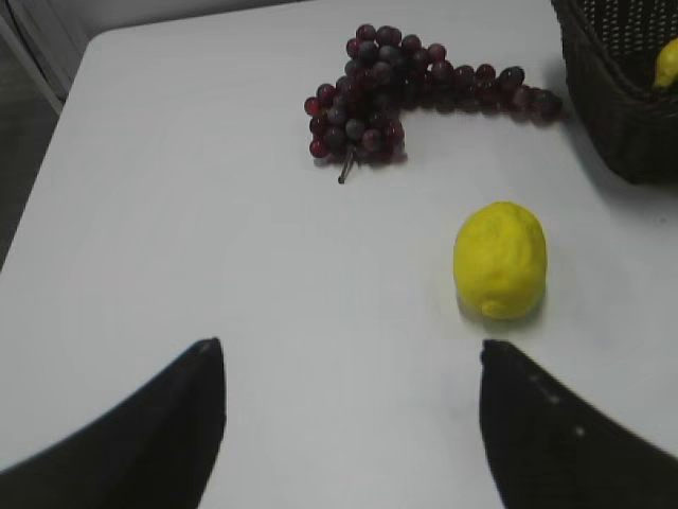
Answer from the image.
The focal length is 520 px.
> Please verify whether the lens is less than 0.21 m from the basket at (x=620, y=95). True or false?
false
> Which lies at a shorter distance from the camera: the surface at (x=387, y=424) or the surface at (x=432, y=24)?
the surface at (x=387, y=424)
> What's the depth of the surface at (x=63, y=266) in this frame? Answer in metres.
approximately 0.413 m
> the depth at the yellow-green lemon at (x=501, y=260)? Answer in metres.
approximately 0.331 m
